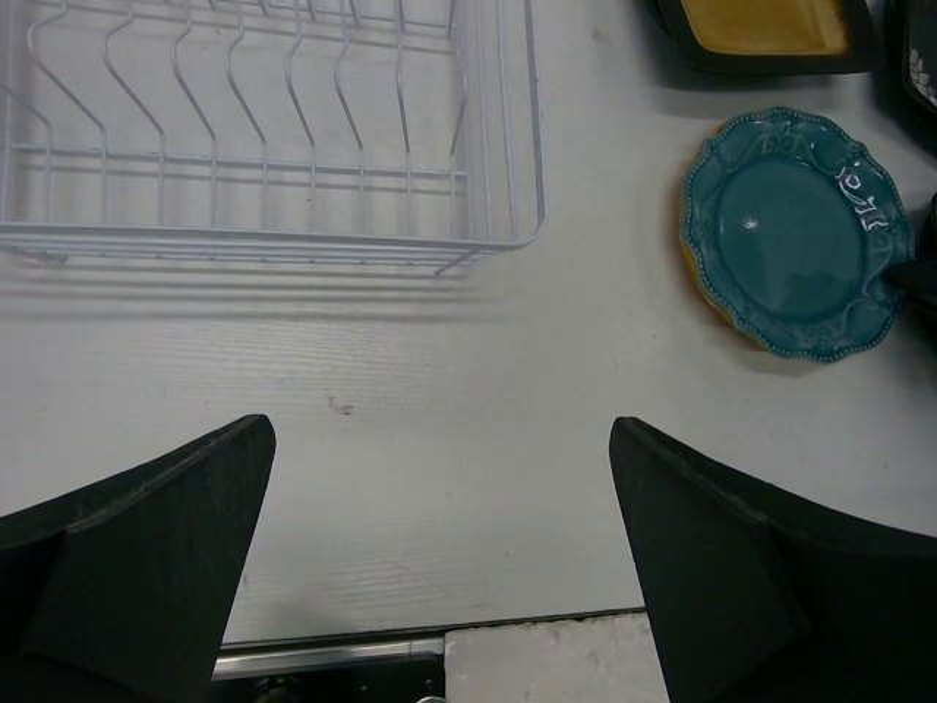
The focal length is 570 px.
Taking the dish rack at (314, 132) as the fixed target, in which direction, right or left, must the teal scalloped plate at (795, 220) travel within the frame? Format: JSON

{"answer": "left"}

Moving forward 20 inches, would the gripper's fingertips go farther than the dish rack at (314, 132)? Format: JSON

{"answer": true}

